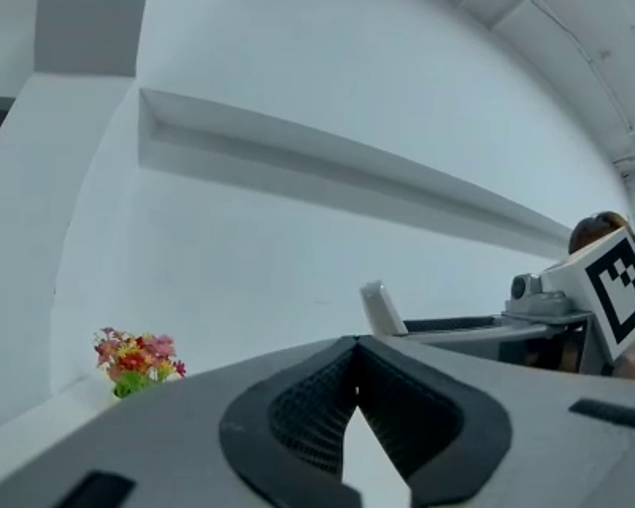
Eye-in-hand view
Question: What distance separates the point at column 313, row 311 from the point at column 461, row 24 (mm)?
Answer: 1954 mm.

Question: Is the point at column 284, row 142 or is the point at column 459, row 362 the farther one from the camera?
Answer: The point at column 284, row 142.

Question: the point at column 451, row 180 vs the point at column 235, row 108, which is further away
Answer: The point at column 451, row 180.

Question: For this image, determine the depth of the point at column 313, row 311. Use mm.
Answer: 691 mm.

